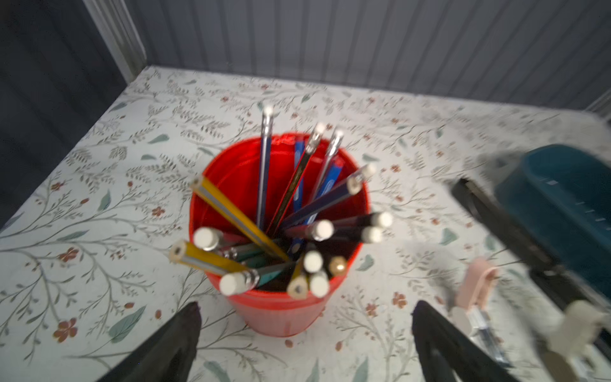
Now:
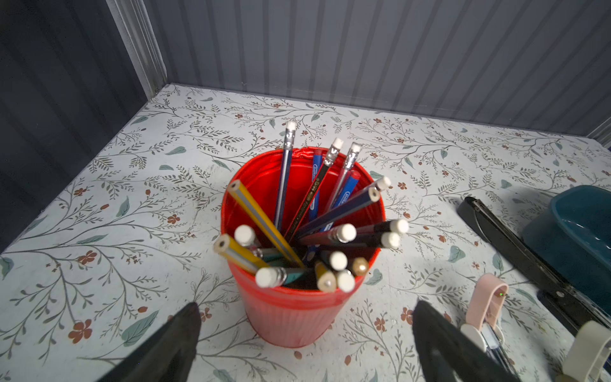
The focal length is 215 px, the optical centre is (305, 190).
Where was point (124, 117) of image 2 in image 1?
[103, 105]
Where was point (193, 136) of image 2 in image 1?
[176, 123]
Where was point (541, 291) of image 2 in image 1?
[531, 270]
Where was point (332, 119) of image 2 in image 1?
[323, 100]
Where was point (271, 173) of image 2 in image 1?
[251, 161]
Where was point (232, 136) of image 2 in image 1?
[218, 121]
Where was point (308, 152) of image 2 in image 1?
[289, 139]
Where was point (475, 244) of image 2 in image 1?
[468, 225]
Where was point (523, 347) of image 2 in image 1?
[511, 325]
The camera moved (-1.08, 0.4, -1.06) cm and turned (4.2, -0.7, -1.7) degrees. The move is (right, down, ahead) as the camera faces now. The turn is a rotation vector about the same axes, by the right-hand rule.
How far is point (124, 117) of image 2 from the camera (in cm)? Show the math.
Match in image 1: (103, 105)
Lens distortion: small
Corrected for the turn = (103, 105) rotated by (-4.2, 0.7, 1.7) degrees = (115, 118)
Shift in x = 115 − 124 = -9 px, too small to triangulate
Estimated depth ≈ 46.1 cm
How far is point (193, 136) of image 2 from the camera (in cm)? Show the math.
Match in image 1: (176, 123)
Lens distortion: small
Corrected for the turn = (176, 123) rotated by (-4.2, 0.7, 1.7) degrees = (184, 137)
Shift in x = 184 − 193 = -9 px, too small to triangulate
Estimated depth ≈ 39.4 cm
